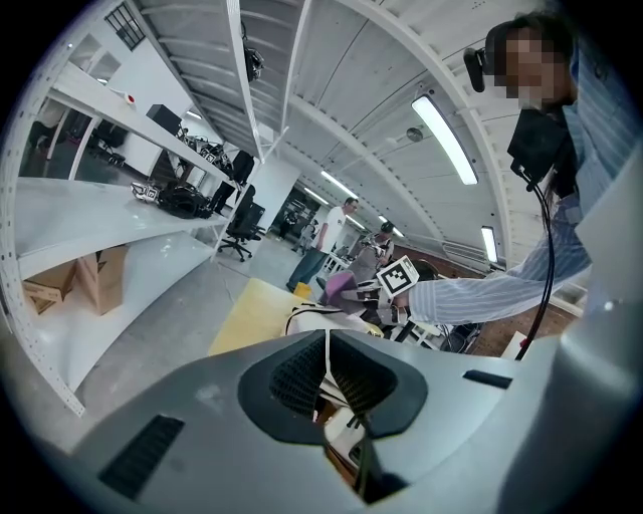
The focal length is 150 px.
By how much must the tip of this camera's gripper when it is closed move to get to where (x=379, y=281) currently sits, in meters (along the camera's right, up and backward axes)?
(0.122, -0.008, -0.243)

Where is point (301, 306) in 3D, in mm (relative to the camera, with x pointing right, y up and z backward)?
(-71, -152, -443)

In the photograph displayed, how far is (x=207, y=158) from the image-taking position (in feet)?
2.449

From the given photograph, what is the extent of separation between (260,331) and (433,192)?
3482mm

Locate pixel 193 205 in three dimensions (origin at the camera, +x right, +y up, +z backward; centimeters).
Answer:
(-96.7, 37.6, -88.0)

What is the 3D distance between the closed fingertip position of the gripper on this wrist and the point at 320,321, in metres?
0.257

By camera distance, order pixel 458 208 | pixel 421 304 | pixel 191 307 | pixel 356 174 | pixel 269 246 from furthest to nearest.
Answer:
1. pixel 269 246
2. pixel 356 174
3. pixel 458 208
4. pixel 191 307
5. pixel 421 304

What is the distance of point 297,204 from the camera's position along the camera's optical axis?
493.2 cm

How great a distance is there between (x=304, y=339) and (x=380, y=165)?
333.3 cm

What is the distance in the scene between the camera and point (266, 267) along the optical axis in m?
2.742

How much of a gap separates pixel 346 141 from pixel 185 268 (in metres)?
2.995

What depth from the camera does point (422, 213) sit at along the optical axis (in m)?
3.274

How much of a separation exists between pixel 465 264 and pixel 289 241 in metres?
5.488

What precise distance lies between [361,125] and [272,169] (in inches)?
143.28

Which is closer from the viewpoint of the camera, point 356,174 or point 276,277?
point 276,277

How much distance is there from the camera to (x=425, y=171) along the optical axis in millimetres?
2165

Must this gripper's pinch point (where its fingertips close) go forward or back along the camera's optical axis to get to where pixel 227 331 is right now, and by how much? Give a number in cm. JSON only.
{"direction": "forward", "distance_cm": 13.7}

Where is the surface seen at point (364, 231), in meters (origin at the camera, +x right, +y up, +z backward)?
(1.254, 0.810, -4.795)

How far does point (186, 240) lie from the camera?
1.425 metres

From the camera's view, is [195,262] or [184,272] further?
[195,262]

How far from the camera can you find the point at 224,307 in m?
1.219

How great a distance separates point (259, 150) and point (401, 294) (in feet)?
5.544

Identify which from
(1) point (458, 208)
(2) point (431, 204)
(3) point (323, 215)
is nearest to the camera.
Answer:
(1) point (458, 208)

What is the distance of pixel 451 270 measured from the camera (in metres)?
3.620

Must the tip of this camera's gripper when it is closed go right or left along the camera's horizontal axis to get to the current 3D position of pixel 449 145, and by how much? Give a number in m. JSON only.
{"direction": "right", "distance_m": 1.309}

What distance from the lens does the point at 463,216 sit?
2.441 metres
